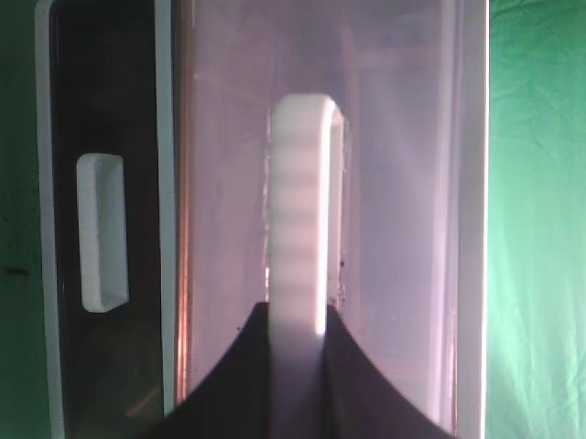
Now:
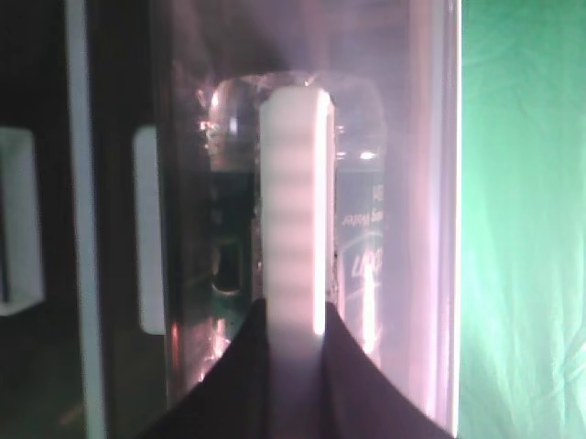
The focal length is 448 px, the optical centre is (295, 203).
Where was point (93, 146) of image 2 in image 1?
[175, 171]
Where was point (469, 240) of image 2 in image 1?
[488, 259]
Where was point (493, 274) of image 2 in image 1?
[511, 291]
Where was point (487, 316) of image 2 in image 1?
[505, 330]
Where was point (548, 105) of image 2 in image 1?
[560, 138]
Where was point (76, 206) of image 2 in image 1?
[158, 220]
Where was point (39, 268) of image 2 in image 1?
[124, 273]
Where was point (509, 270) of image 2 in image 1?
[525, 287]
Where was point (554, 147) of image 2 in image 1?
[566, 175]
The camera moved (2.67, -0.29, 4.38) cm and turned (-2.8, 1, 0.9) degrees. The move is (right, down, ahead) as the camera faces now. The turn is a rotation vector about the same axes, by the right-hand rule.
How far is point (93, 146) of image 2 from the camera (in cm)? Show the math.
Match in image 1: (175, 171)
Lens distortion: small
Corrected for the turn = (175, 171) rotated by (2.8, -1, -0.9) degrees = (165, 151)
Parallax in x = 165 - 93 = 72 px
Pixels from centre = 165 - 295 = -130 px
Depth = (focal length · move right - pixels from centre · move ahead) / parallax = (448 · 2.67 - (-130) · 4.38) / 72 = (1196.16 - (-569.4)) / 72 = 1765.56 / 72 = 24.5 cm
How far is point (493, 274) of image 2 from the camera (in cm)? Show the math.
Match in image 1: (511, 291)
Lens distortion: small
Corrected for the turn = (511, 291) rotated by (2.8, -1, -0.9) degrees = (501, 265)
Parallax in y = 265 - 274 = -9 px, too small to triangulate
Estimated depth ≈ 42.0 cm
